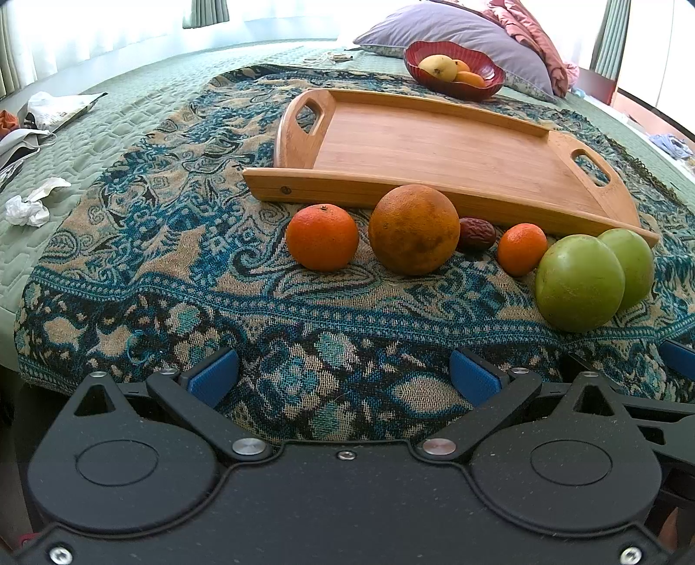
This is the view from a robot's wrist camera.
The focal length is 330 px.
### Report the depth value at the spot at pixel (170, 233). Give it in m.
0.188 metres

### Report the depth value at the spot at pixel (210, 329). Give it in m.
0.152 metres

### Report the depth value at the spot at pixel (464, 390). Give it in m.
0.119 metres

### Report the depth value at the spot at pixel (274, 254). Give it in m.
0.190 metres

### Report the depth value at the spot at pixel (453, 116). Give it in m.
0.386 metres

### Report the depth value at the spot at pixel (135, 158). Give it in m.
0.281 metres

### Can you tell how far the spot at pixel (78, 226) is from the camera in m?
0.196 metres

